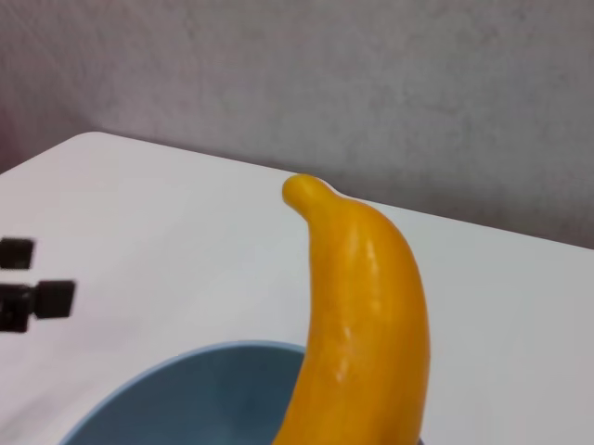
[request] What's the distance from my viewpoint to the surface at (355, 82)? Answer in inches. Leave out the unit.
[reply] 23.3
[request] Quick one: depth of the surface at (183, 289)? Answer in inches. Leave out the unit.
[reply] 20.4
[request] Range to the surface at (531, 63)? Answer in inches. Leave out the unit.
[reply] 19.4
